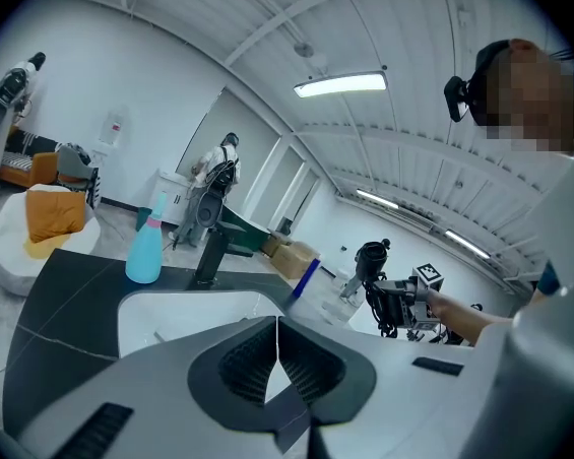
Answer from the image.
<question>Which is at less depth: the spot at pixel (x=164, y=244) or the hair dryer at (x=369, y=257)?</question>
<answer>The hair dryer at (x=369, y=257).</answer>
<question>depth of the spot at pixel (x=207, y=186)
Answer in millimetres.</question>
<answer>1860mm.</answer>
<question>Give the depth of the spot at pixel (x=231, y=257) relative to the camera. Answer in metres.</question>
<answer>2.511m.</answer>
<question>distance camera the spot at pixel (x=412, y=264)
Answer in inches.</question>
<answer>154.2in.</answer>
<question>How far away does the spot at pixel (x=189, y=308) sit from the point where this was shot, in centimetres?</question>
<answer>33.4cm.</answer>
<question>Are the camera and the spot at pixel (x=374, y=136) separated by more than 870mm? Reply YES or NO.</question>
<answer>YES.</answer>
